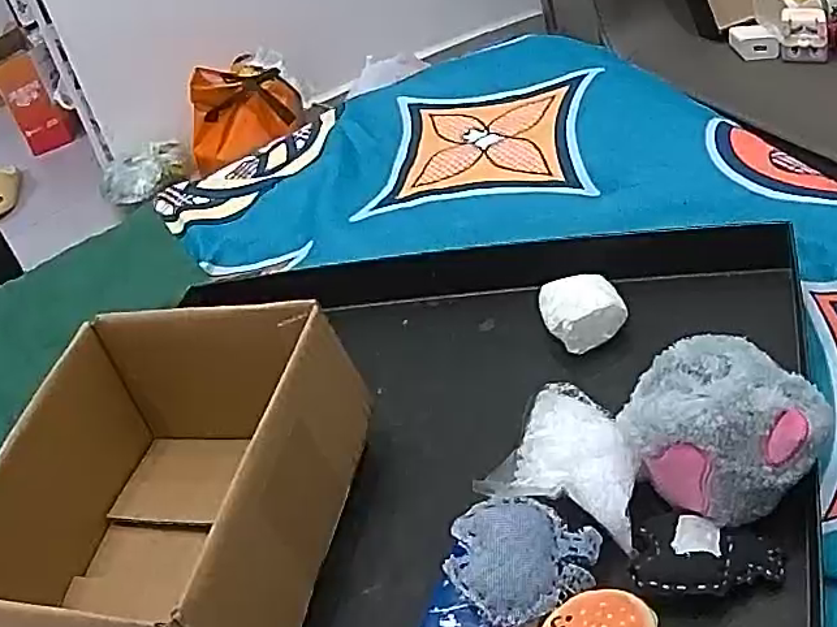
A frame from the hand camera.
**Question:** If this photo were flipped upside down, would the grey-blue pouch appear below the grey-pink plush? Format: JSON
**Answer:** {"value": "no"}

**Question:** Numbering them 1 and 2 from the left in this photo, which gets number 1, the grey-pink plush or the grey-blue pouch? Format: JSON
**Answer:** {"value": "the grey-blue pouch"}

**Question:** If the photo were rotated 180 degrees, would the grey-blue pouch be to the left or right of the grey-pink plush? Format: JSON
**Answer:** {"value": "right"}

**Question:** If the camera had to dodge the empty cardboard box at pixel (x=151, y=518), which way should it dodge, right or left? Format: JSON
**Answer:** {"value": "right"}

